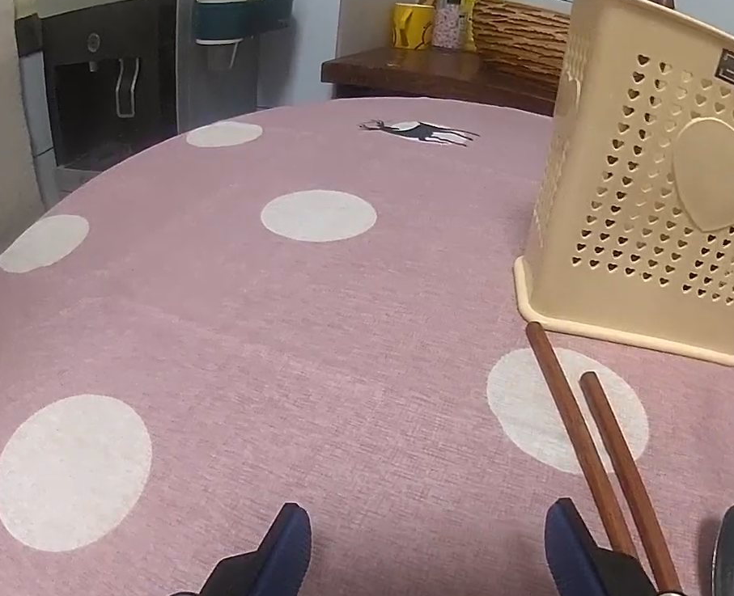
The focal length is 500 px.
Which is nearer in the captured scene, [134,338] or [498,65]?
[134,338]

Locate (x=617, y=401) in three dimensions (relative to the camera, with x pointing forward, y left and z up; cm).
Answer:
(18.7, -10.6, -4.1)

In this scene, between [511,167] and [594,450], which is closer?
[594,450]

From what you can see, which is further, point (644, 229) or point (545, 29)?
point (545, 29)

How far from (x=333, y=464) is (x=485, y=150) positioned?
1.149ft

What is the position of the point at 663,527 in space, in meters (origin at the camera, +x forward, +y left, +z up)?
(0.137, -0.103, -0.078)

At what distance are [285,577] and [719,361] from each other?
0.236m

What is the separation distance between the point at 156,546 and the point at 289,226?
198mm

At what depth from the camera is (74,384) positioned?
0.182 meters

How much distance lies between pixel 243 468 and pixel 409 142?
342mm

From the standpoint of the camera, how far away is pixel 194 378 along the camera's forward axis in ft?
0.617

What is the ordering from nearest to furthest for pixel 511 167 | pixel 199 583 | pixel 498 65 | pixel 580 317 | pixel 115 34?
pixel 199 583 < pixel 580 317 < pixel 511 167 < pixel 115 34 < pixel 498 65

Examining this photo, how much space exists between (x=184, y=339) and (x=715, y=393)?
0.816 feet

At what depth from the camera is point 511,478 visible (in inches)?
6.11

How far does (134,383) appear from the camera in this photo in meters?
0.184

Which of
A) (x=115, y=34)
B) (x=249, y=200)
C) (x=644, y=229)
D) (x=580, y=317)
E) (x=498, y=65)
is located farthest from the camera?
(x=498, y=65)

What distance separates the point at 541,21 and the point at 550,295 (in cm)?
64.3

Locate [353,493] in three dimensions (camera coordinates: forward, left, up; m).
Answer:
(0.149, 0.005, -0.062)

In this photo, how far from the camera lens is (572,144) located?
0.176 m

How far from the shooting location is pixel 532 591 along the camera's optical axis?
12.1 centimetres

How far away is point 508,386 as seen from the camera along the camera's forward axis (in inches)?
7.54

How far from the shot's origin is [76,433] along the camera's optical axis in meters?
0.161

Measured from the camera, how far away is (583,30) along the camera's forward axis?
163 millimetres
